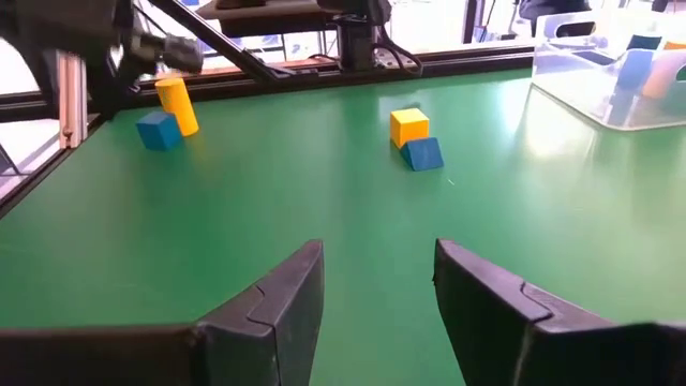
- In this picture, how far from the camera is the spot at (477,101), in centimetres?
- 44.2 cm
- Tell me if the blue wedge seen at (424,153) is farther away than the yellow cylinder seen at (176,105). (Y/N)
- N
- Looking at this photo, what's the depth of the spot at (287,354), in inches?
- 2.6 in
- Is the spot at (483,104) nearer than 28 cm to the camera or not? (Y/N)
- N
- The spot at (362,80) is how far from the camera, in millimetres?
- 512 mm
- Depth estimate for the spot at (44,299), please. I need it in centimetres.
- 21.6 cm
